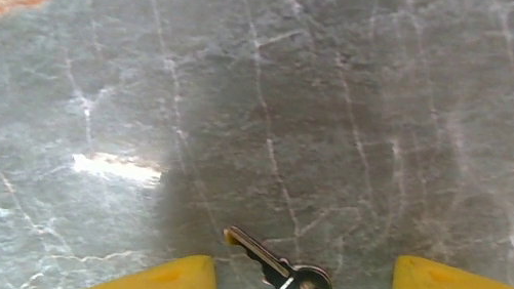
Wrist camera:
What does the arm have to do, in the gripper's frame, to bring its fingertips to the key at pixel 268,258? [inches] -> left by 0.3 inches / up by 0.1 inches / forward by 0.1 inches
